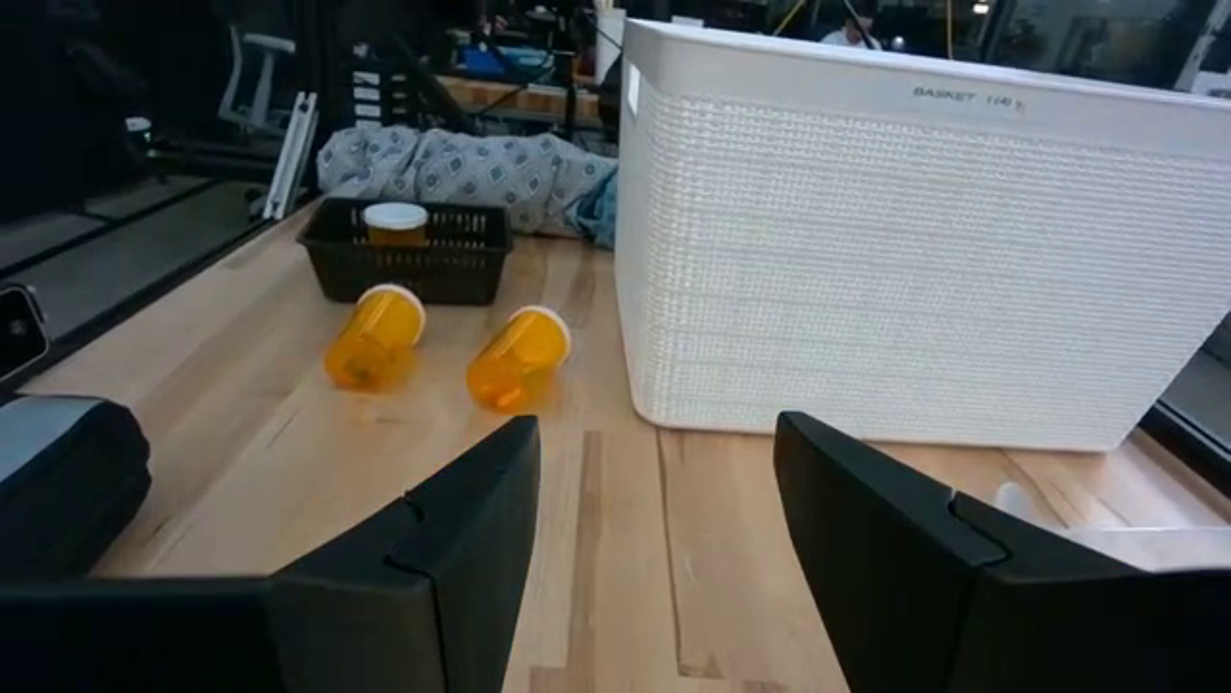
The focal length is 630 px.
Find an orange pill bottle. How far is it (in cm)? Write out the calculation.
Pixel: (510, 372)
Endpoints: (484, 405), (559, 318)
Apparent span = √((559 − 484)² + (405 − 318)²) = 115 px
True span ≈ 7.5 cm
Depth = focal length × true span / apparent span = 630 × 7.5 / 115 = 41.1 cm
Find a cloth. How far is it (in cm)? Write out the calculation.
Pixel: (524, 174)
Endpoints: (319, 166), (602, 189)
Apparent span = √((602 − 319)² + (189 − 166)²) = 284 px
True span ≈ 27.4 cm
Depth = focal length × true span / apparent span = 630 × 27.4 / 284 = 60.8 cm
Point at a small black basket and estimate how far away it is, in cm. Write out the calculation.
Pixel: (451, 270)
Endpoints: (306, 249), (506, 253)
Apparent span = √((506 − 306)² + (253 − 249)²) = 200 px
True span ≈ 14.2 cm
Depth = focal length × true span / apparent span = 630 × 14.2 / 200 = 44.7 cm
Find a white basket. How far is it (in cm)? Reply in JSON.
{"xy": [926, 258], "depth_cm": 32.5}
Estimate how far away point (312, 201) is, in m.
0.688
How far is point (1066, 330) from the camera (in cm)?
35.2
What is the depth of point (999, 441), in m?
0.400
